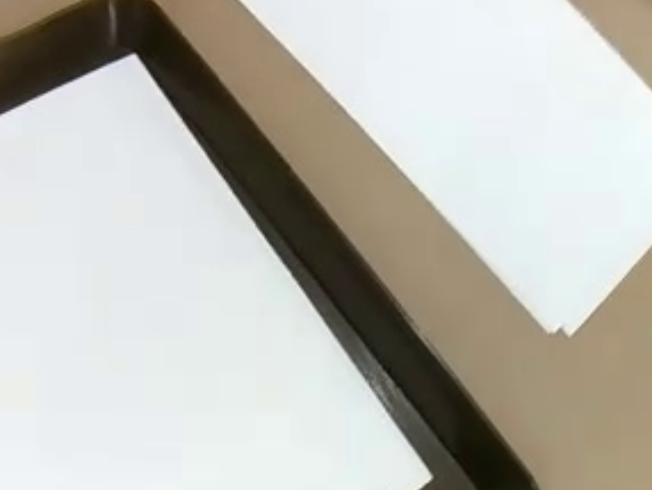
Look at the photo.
Question: The spot at 445,247 and the spot at 39,447: which one is nearer to the camera?
Answer: spot at 39,447

Question: The spot at 67,178 and the spot at 322,37: which one is nearer to the camera?
Answer: spot at 67,178

Question: The spot at 509,404 and the spot at 375,23: which one is nearer to the camera?
Answer: spot at 509,404

Question: distance camera the spot at 628,301
In cm, please.
Answer: 51.5

